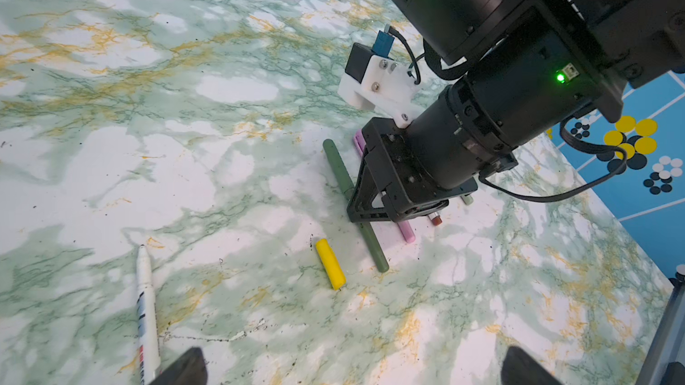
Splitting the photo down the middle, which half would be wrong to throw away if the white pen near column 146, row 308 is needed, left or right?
left
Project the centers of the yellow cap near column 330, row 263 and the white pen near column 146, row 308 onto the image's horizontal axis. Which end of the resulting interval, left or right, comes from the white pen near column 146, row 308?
left
